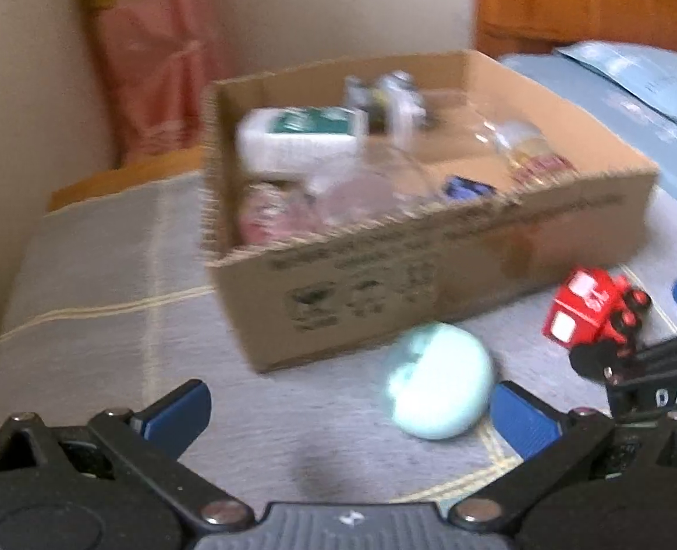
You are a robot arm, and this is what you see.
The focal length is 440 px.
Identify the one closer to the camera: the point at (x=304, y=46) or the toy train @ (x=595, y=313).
toy train @ (x=595, y=313)
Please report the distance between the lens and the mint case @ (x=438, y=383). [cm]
18.0
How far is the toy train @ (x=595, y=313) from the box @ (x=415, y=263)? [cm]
9.9
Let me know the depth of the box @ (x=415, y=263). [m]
0.189
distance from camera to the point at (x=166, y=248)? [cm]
28.9
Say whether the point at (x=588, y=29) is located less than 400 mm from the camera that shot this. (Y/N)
N
